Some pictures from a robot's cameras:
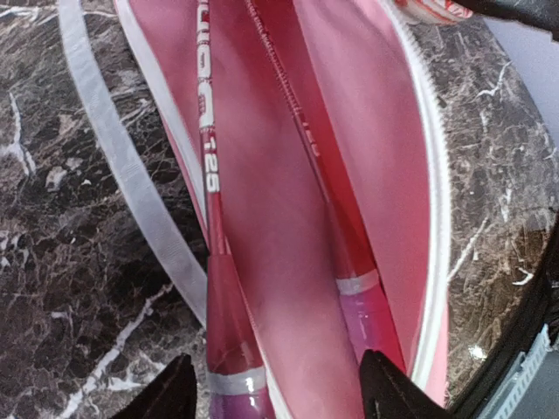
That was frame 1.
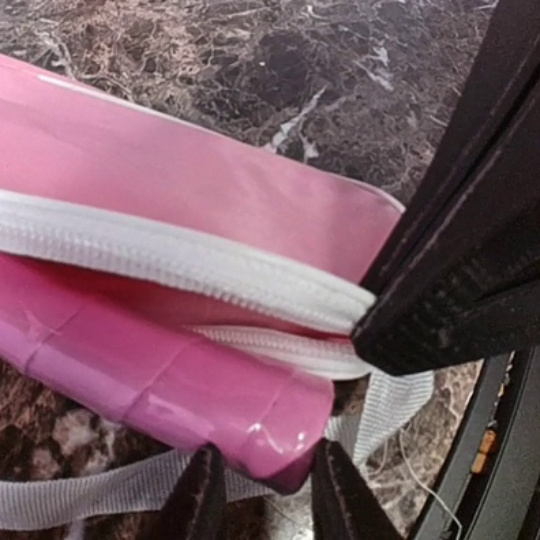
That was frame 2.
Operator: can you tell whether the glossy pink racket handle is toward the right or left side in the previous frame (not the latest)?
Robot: right
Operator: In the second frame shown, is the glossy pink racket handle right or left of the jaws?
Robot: left
